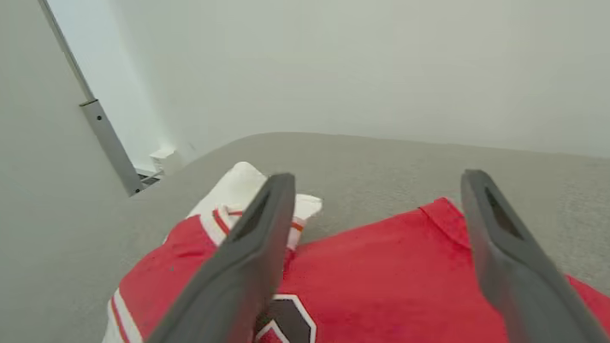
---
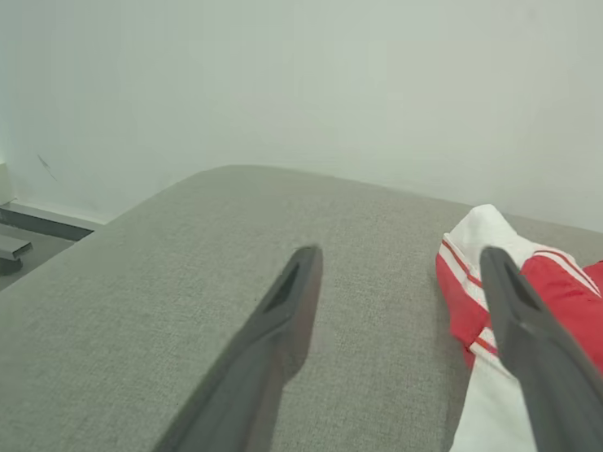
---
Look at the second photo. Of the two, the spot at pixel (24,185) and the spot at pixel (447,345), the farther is the spot at pixel (24,185).
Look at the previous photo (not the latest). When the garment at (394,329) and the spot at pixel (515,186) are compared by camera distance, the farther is the spot at pixel (515,186).
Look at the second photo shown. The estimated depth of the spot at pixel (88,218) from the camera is 92.3 cm.
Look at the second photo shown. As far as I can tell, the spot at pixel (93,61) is 75.2 cm from the camera.
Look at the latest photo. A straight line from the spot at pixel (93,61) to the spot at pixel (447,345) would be 76.4 cm long.
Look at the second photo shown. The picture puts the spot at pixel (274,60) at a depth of 64.9 cm.
